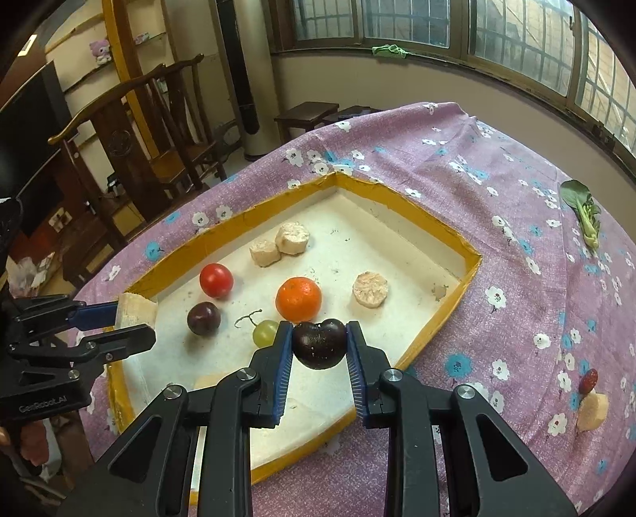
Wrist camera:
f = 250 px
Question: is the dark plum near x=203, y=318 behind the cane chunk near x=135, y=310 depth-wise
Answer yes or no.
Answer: Yes

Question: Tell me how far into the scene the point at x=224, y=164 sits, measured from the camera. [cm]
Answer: 189.8 cm

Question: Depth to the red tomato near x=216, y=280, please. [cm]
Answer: 19.5 cm

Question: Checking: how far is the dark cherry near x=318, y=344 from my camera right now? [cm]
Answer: 10.9 cm

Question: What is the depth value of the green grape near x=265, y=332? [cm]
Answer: 16.9 cm

